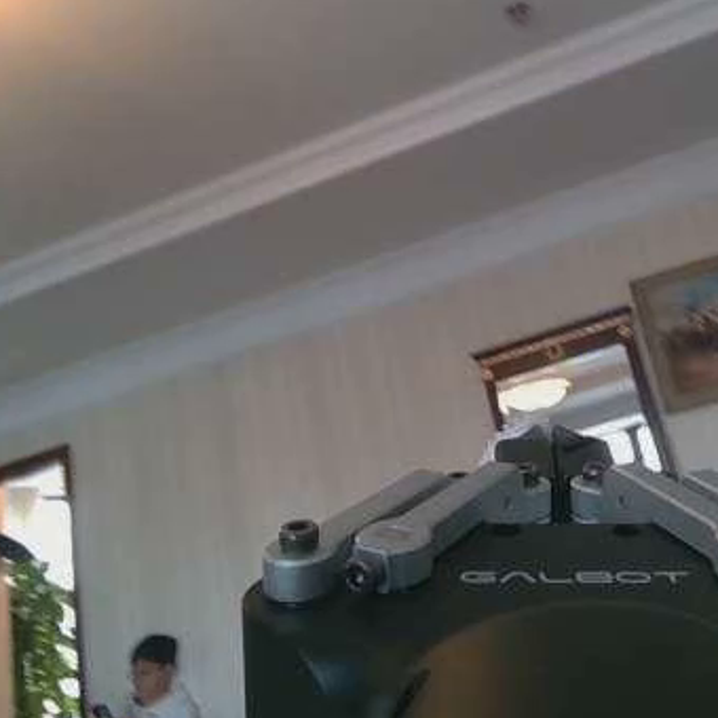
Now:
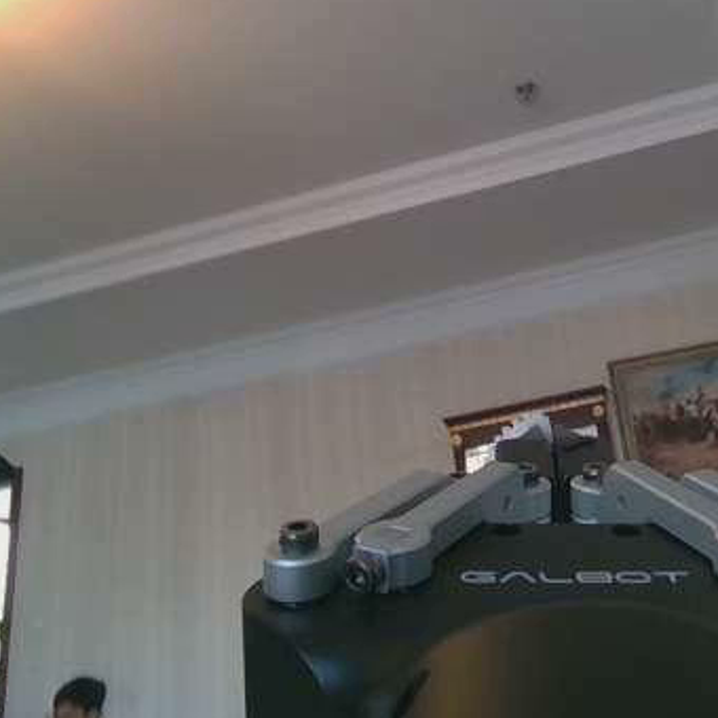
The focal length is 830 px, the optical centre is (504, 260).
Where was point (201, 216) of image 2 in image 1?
[206, 178]
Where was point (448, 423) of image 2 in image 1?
[477, 358]
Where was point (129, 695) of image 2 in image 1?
[200, 649]
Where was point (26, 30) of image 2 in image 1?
[0, 4]
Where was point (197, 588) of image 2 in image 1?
[251, 542]
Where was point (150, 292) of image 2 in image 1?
[167, 260]
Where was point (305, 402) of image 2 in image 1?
[333, 353]
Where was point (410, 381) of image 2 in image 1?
[435, 321]
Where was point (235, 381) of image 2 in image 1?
[263, 339]
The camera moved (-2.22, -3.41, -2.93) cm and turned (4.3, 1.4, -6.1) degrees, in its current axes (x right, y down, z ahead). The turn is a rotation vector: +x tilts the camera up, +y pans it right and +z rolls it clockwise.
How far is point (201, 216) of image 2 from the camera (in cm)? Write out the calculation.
In image 1: (206, 178)
Lens distortion: small
With the camera's turn undone = (206, 178) rotated by (-4.3, -1.4, 6.1) degrees = (192, 208)
Disparity in x = 192 - 201 = -9 px, too small to triangulate
Estimated depth ≈ 322.5 cm
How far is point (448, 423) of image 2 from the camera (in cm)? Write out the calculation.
In image 1: (477, 358)
Lens distortion: small
With the camera's turn undone = (477, 358) rotated by (-4.3, -1.4, 6.1) degrees = (443, 417)
Disparity in y = 417 - 423 = -6 px, too small to triangulate
Estimated depth ≈ 376.6 cm
